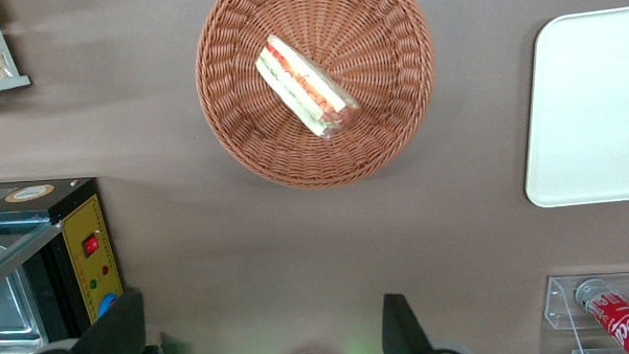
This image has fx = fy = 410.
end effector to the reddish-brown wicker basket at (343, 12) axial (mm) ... 381
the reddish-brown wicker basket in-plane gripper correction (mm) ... 73 right, 190 up
